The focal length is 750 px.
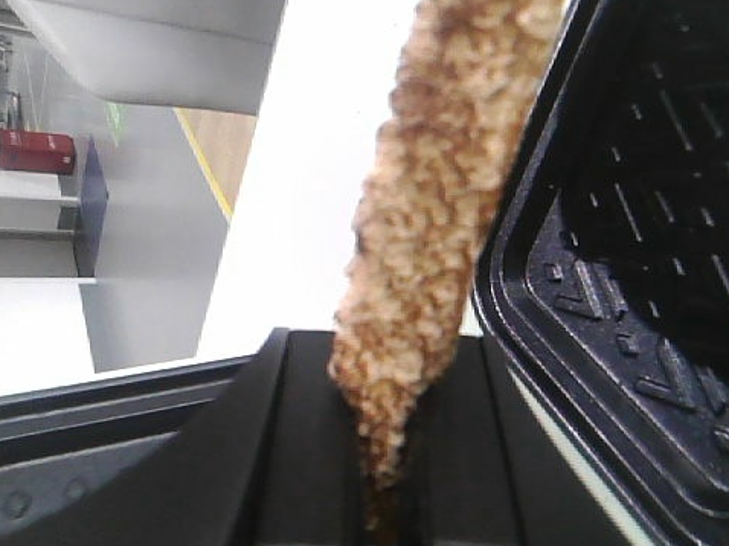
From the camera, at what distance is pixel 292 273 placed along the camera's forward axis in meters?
0.51

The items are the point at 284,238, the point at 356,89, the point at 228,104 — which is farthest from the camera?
the point at 228,104

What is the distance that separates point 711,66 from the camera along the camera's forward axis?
0.572 ft

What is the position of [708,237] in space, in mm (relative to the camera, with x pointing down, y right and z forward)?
(-8, 81, 175)

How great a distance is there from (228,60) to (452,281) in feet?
3.98

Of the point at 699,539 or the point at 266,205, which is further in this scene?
the point at 266,205

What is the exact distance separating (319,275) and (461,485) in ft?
1.29

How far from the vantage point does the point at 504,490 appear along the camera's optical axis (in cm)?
8.2

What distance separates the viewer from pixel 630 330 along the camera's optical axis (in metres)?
0.19

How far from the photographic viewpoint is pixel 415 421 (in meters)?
0.10

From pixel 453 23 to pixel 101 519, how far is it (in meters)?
0.06

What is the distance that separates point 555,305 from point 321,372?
130 mm

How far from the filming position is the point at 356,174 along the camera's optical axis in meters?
0.44

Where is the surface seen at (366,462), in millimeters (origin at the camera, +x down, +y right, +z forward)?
(25, 0, 100)

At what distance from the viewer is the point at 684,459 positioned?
0.18 metres

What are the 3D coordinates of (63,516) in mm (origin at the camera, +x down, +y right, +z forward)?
(23, -28, 73)

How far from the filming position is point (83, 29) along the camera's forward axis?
1141mm

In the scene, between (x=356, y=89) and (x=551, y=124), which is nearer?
(x=551, y=124)

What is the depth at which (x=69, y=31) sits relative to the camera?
3.725 feet

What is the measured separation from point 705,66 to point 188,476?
0.16 m

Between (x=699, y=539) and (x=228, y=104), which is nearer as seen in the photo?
(x=699, y=539)

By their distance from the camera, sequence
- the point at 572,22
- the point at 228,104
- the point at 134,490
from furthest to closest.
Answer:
the point at 228,104
the point at 572,22
the point at 134,490
